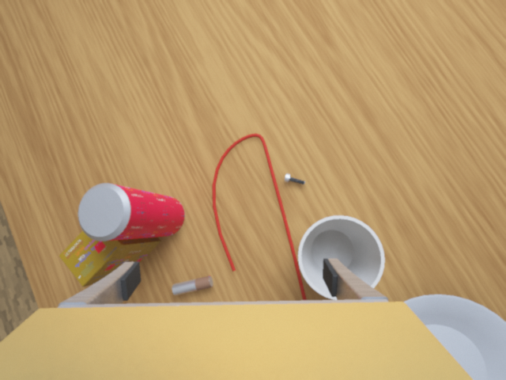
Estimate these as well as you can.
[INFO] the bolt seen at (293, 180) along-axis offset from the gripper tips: 0.209 m
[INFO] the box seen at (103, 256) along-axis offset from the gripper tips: 0.140 m
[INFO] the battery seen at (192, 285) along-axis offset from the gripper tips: 0.182 m
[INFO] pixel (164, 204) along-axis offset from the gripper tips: 0.177 m
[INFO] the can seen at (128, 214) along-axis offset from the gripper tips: 0.104 m
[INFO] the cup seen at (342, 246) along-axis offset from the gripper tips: 0.176 m
